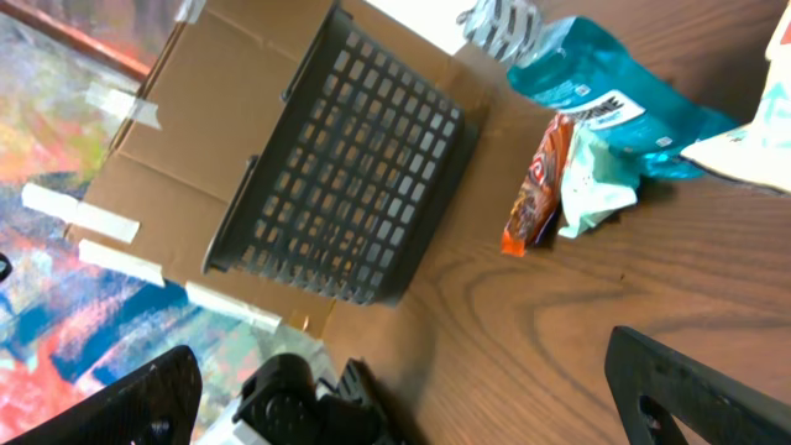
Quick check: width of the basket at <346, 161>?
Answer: Roughly 26.4 cm.
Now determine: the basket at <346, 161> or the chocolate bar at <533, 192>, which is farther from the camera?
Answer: The basket.
